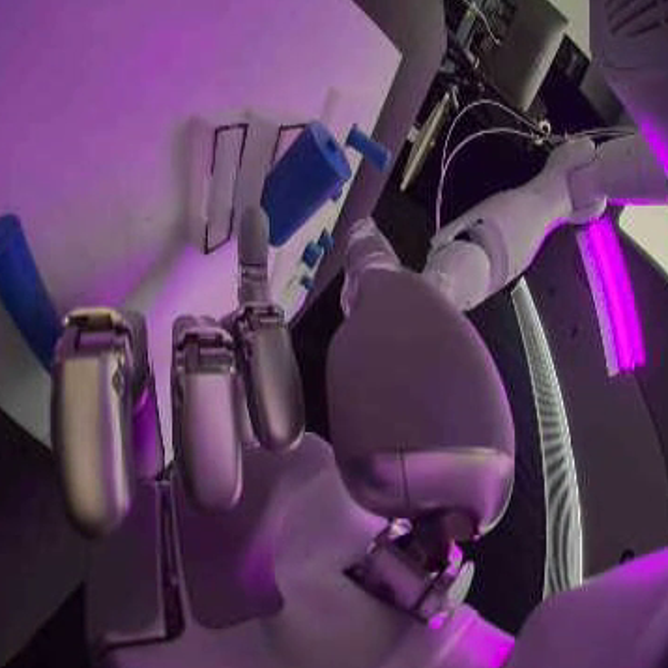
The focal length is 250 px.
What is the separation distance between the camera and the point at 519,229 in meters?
0.308

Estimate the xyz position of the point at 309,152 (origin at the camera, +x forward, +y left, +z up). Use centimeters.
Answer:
(10.7, 1.0, 7.0)

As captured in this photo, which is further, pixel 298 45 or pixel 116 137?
pixel 298 45

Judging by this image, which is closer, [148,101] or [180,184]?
[148,101]

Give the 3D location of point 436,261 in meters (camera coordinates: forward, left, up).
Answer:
(0.347, -0.153, 0.082)

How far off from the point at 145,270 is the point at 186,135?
53 millimetres

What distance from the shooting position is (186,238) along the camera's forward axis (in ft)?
0.351

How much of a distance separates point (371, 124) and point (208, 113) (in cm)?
23.9

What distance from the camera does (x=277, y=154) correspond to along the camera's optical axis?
113 millimetres

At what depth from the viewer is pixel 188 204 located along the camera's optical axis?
0.096 meters

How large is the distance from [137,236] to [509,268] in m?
0.426

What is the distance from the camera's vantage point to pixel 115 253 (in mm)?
72

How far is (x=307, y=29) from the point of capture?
90 millimetres

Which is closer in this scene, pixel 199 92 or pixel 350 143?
pixel 199 92

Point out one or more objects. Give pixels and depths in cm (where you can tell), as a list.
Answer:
- blue block (305, 180): 11.5 cm
- blue cylinder (17, 285)

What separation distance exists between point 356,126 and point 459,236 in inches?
8.95

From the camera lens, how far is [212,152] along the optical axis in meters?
0.079

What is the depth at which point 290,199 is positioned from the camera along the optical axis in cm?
12.2
